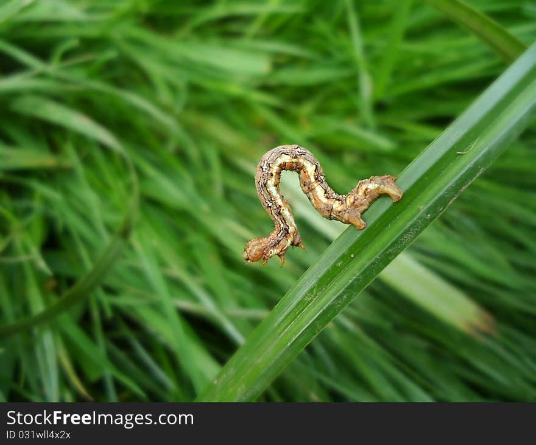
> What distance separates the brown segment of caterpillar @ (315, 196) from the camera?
7 centimetres.
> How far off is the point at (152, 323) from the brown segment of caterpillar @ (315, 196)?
3 centimetres.
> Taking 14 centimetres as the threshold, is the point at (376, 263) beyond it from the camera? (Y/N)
N.
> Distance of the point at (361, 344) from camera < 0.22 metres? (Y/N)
Y.
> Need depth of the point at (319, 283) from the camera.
6 centimetres.
